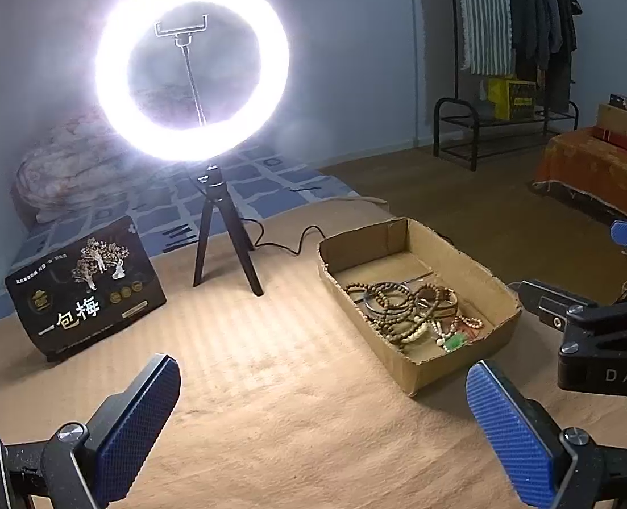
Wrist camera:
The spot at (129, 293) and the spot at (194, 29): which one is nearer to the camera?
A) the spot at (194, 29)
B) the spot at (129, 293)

A

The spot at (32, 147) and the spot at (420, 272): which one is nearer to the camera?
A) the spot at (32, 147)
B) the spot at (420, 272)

B

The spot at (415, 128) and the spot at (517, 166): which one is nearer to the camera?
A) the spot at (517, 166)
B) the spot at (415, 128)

A

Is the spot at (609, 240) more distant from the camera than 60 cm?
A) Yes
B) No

A

